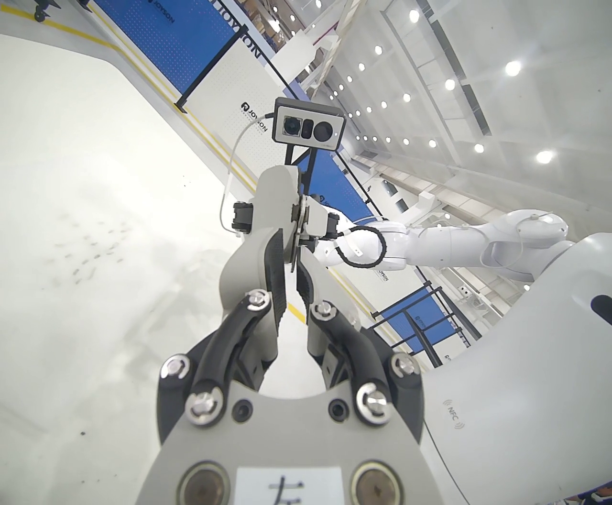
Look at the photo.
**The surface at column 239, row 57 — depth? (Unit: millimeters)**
The range from the camera to the surface at column 239, row 57 is 2421 millimeters.

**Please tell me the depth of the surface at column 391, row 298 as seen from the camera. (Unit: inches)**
Measured from the camera, the surface at column 391, row 298 is 170.1 inches away.

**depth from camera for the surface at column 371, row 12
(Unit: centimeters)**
The distance from the camera to the surface at column 371, row 12 is 583.2 centimeters.

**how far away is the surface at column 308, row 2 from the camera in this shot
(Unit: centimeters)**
The camera is separated from the surface at column 308, row 2 by 658.3 centimeters.

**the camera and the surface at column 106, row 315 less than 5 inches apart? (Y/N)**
N

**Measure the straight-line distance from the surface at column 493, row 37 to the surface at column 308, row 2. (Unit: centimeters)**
The straight-line distance between the surface at column 493, row 37 and the surface at column 308, row 2 is 546.8 centimeters.

